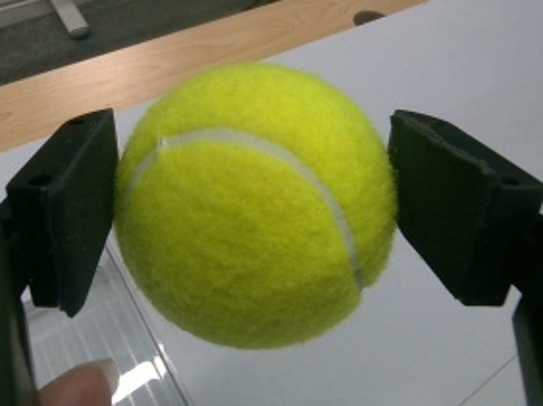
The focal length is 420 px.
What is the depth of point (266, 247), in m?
0.073
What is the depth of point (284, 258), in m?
0.073
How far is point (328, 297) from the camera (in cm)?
7.9
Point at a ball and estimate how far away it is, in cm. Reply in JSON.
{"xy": [255, 204], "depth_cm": 7.1}
